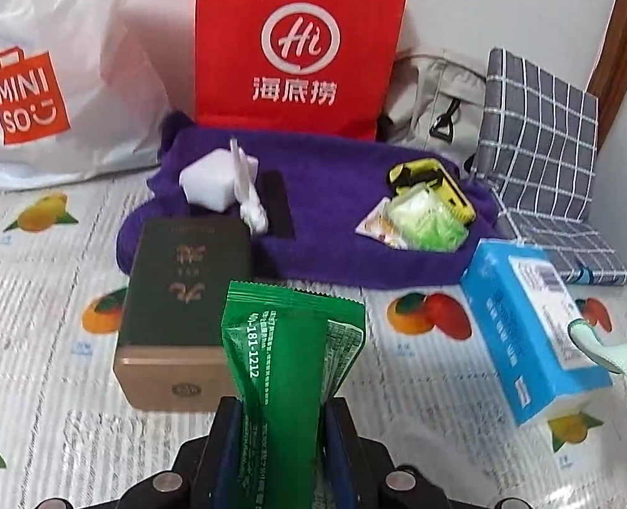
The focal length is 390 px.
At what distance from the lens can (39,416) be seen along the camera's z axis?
19.1 centimetres

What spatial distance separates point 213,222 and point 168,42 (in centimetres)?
34.5

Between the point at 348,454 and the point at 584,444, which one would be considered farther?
the point at 584,444

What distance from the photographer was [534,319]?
0.866 feet

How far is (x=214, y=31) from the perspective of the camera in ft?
1.175

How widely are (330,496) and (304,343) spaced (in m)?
0.052

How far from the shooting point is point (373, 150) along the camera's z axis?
47.5 centimetres

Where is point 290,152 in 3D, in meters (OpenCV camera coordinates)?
(-0.026, -0.123, 0.453)

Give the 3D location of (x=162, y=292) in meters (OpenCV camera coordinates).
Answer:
(-0.088, 0.021, 0.212)

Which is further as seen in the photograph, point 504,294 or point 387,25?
point 387,25

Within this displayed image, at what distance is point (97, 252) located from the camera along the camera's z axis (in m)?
0.307

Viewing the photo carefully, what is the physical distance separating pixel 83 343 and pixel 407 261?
0.269m

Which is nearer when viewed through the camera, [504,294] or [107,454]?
[107,454]

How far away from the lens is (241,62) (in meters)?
0.388

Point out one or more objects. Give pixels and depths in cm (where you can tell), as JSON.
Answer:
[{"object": "red paper bag", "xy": [297, 40], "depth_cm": 38.0}, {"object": "green foil packet", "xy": [288, 414], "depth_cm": 11.2}, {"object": "dark tin box", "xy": [184, 314], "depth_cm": 20.4}, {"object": "purple towel", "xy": [326, 239]}, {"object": "white Miniso bag", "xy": [42, 52], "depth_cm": 24.4}, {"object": "blue tissue pack", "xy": [532, 328], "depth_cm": 25.8}]

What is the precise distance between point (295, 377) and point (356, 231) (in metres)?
0.276

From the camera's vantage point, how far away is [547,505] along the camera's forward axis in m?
0.205

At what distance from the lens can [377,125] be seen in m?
0.514
